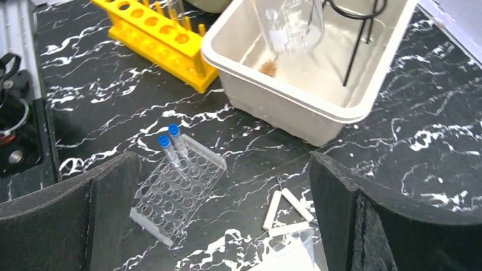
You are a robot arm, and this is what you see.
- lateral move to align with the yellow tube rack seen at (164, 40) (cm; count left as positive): 9.7
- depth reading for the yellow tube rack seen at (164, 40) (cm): 44.9
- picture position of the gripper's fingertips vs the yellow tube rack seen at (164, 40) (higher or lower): lower
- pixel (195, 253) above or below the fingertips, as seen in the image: below
